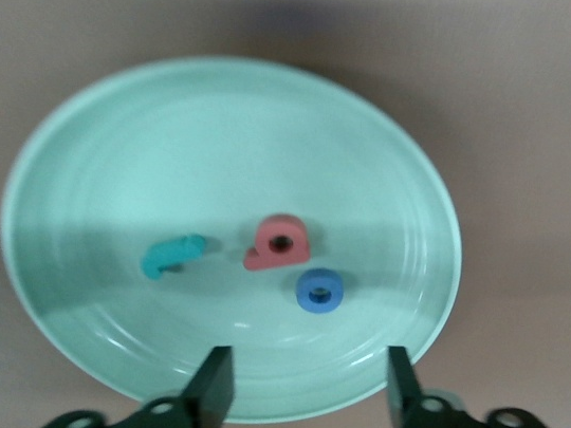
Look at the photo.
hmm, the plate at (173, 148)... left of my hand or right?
Left
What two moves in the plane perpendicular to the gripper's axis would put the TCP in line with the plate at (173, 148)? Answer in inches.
Left by 2.3 in; up by 3.4 in
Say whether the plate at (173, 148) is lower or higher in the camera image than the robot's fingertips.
Higher
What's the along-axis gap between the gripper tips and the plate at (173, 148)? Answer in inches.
0.7 in
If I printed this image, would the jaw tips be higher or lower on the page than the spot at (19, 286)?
Lower
